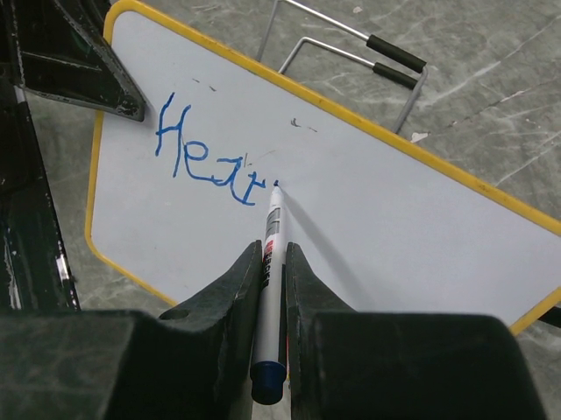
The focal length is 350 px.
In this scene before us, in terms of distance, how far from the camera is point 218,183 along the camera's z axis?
220mm

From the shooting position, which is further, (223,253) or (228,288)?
(223,253)

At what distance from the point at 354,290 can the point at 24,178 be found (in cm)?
42.6

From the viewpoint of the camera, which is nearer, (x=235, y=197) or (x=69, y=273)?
(x=235, y=197)

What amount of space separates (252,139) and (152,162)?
0.258ft

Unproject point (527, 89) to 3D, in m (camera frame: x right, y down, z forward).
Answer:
(0.256, -0.127, 0.363)

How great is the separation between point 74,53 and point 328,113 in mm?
160

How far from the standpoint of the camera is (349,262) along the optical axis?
21.1 cm

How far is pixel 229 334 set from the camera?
0.068m

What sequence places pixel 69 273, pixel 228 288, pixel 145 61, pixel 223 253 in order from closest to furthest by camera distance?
pixel 228 288 < pixel 145 61 < pixel 223 253 < pixel 69 273

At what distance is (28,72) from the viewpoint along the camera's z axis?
213 mm

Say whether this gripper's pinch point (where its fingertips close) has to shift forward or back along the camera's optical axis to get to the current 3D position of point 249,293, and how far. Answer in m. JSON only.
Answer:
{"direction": "back", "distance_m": 0.052}

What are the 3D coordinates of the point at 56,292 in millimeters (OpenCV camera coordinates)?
(-262, 96, 387)

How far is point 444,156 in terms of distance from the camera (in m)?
0.360

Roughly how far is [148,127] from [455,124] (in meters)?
0.307

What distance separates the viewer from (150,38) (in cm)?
19.7

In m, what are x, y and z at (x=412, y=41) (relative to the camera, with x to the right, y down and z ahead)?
(0.144, -0.192, 0.393)

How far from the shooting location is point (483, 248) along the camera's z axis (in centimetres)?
17.8

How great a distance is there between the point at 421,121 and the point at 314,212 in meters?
0.231

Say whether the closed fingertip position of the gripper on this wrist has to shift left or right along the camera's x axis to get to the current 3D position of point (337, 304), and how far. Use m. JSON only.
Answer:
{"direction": "right", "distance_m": 0.018}

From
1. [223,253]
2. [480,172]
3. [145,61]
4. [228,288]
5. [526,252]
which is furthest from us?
[480,172]

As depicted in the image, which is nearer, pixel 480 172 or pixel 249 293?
pixel 249 293

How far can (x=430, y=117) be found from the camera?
14.60 inches

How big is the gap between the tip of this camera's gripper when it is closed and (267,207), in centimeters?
6.8

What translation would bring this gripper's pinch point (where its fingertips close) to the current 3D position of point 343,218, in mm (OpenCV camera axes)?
(38, -13, 52)

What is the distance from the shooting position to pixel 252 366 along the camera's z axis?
0.093 meters
